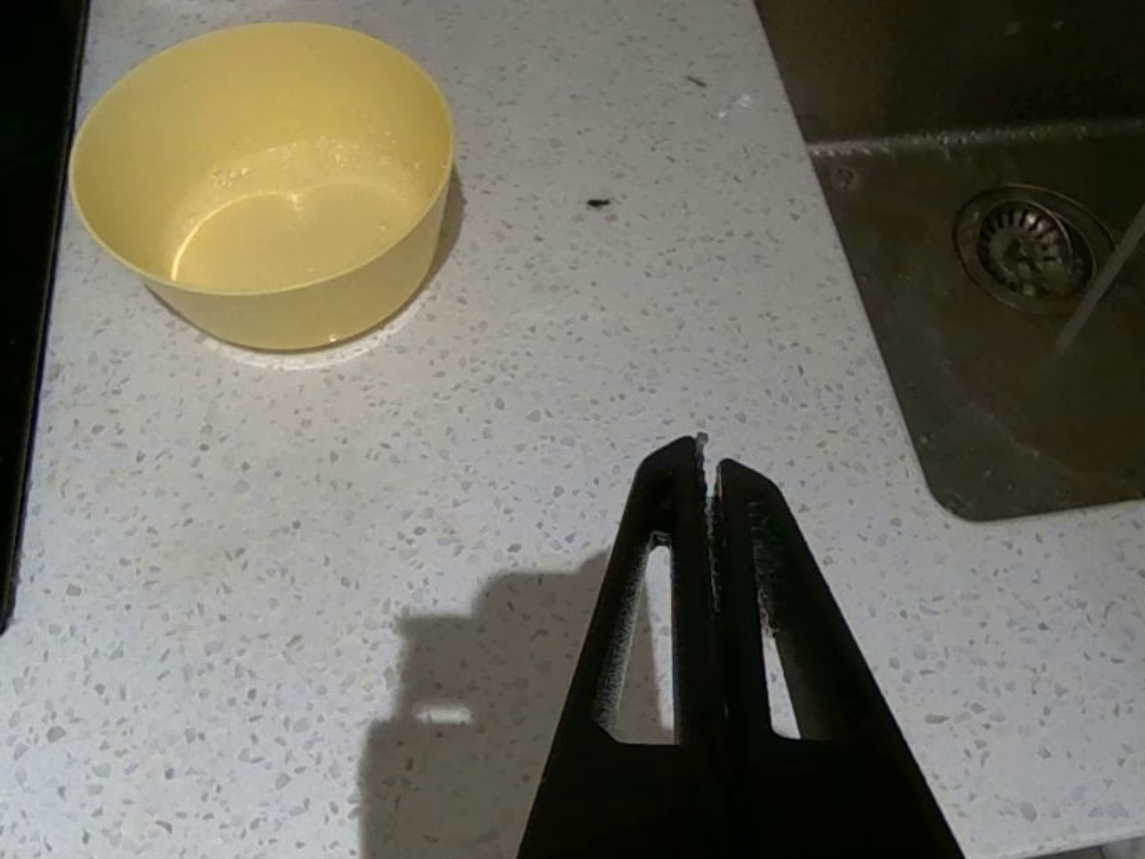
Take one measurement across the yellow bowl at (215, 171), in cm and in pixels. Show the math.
Physical size ≈ 11.9 cm
Edge pixels: (76, 144), (441, 215)
Apparent size = √((441 − 76)² + (215 − 144)²) = 372 px
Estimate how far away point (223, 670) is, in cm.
25.9
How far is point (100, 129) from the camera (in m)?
0.294
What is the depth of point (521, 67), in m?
0.384
